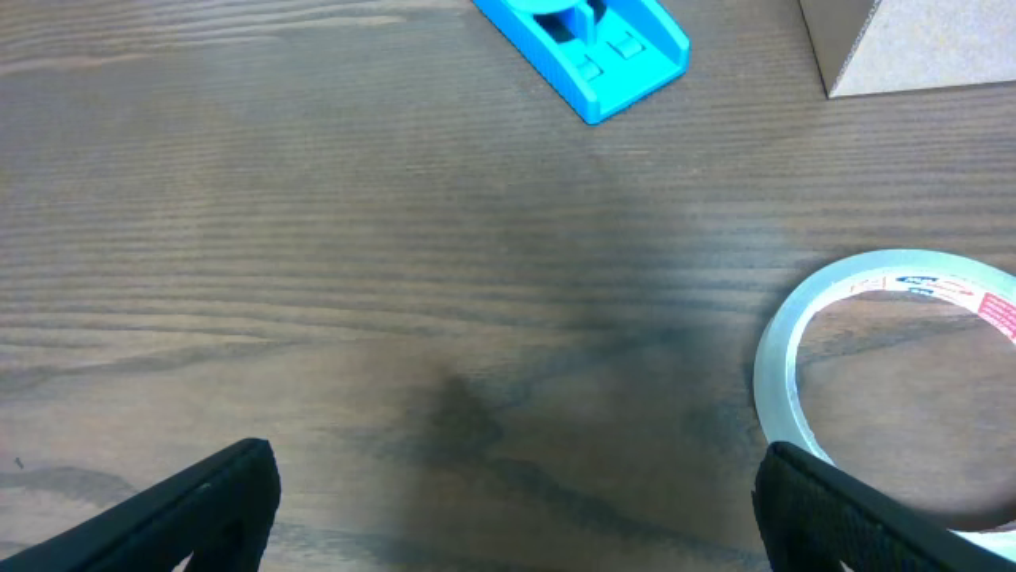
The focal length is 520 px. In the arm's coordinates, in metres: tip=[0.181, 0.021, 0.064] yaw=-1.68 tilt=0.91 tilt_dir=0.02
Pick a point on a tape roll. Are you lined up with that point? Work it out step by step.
Tape roll: pixel (946, 277)
Where the gripper would land, going straight down: (546, 495)
Gap right in the picture ≈ 0.130 m
Gap up in the picture ≈ 0.063 m
Picture right, in the arm's axes = (cos(yaw), sin(yaw)) = (cos(-1.68), sin(-1.68)) = (-0.109, -0.994)
Picture up, in the arm's axes = (-sin(yaw), cos(yaw)) = (0.994, -0.109)
Move = gap right × picture right + gap up × picture up = 0.130 × (-0.109, -0.994) + 0.063 × (0.994, -0.109) = (0.048, -0.136) m
New position = tip + move = (0.181, 0.021) + (0.048, -0.136) = (0.229, -0.115) m
Distance to move = √(0.048² + (-0.136)²) = 0.144 m
Lined up (within 0.02 m)? 0.144 ≥ 0.02, so no
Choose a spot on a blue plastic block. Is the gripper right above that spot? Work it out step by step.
Blue plastic block: pixel (608, 46)
Where the gripper would land, going straight down: (546, 495)
Gap right in the picture ≈ 0.033 m
Gap up in the picture ≈ 0.184 m
Picture right, in the arm's axes = (cos(yaw), sin(yaw)) = (cos(-1.68), sin(-1.68)) = (-0.109, -0.994)
Picture up, in the arm's axes = (-sin(yaw), cos(yaw)) = (0.994, -0.109)
Move = gap right × picture right + gap up × picture up = 0.033 × (-0.109, -0.994) + 0.184 × (0.994, -0.109) = (0.179, -0.053) m
New position = tip + move = (0.181, 0.021) + (0.179, -0.053) = (0.360, -0.032) m
Distance to move = √(0.179² + (-0.053)²) = 0.187 m
Lined up (within 0.02 m)? 0.187 ≥ 0.02, so no
